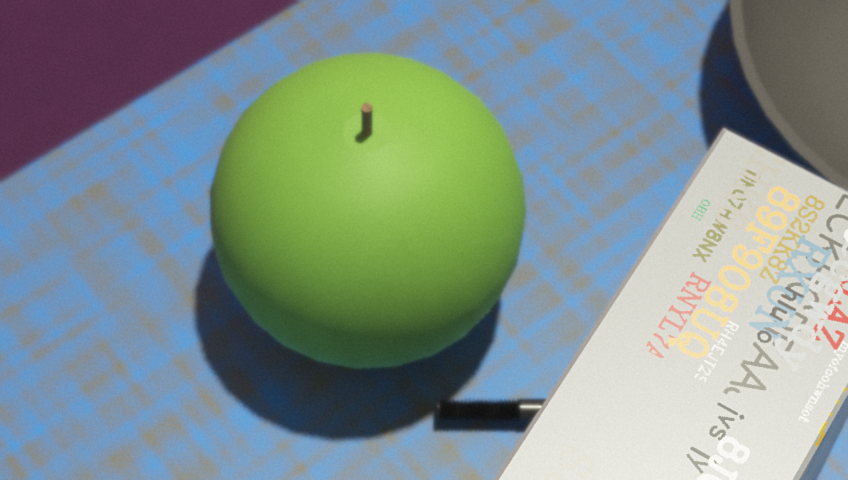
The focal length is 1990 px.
Out of the point at (506, 239) and the point at (739, 328), the one further from the camera is the point at (506, 239).
Of the point at (290, 320) and the point at (550, 144), the one in front from the camera's view is the point at (290, 320).
Measured from the camera, the point at (489, 302) is 0.464 meters away.
Looking at the point at (342, 65) and the point at (655, 1), the camera sits closer to the point at (342, 65).
In the real scene, the point at (342, 65) and the point at (290, 320) are separated by 0.060 meters, point to point.
The distance from the point at (489, 302) to the point at (739, 328) is 0.170 meters.
